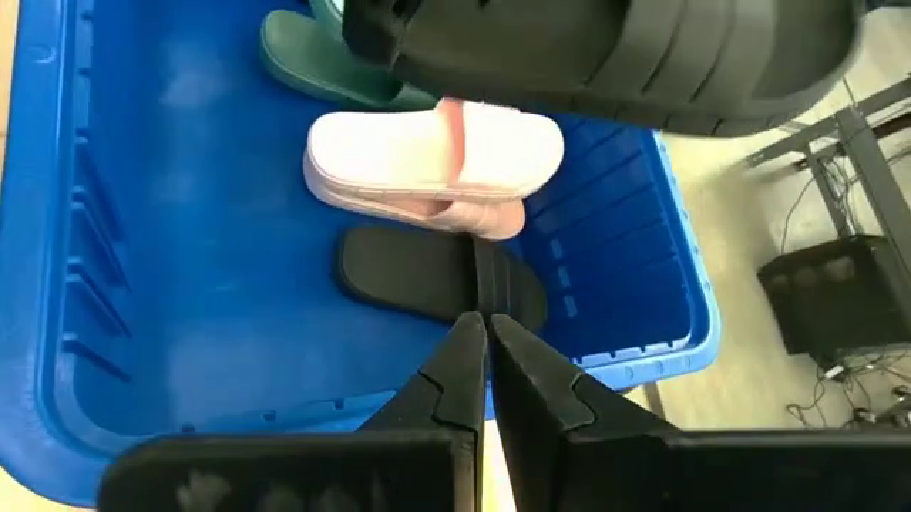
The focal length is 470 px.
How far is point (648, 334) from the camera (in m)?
0.405
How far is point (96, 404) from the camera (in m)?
0.198
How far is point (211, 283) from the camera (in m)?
0.381
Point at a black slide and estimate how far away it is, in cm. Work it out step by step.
Pixel: (434, 275)
Edges: (438, 319), (447, 233)
Size in the image = sqrt((447 - 438)**2 + (319 - 233)**2) = 86 px
Physical size ~ 9.0 cm
Distance from the camera = focal length * physical size / size in the image = 470 * 9.0 / 86 = 49.2 cm
